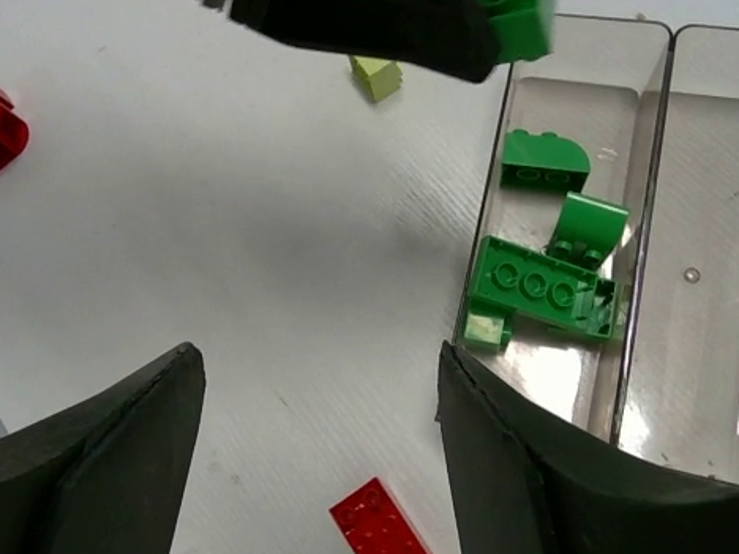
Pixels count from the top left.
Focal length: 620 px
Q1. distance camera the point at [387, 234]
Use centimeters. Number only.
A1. 38.3

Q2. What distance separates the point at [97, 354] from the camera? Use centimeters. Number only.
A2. 39.1

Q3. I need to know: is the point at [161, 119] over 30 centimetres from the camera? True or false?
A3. true

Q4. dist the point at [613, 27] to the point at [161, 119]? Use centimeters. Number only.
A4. 29.4

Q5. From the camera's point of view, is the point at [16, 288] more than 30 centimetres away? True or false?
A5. true

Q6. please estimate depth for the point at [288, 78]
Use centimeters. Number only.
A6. 42.5

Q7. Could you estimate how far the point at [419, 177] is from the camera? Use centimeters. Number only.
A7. 39.0

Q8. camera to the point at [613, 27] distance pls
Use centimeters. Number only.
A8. 33.4

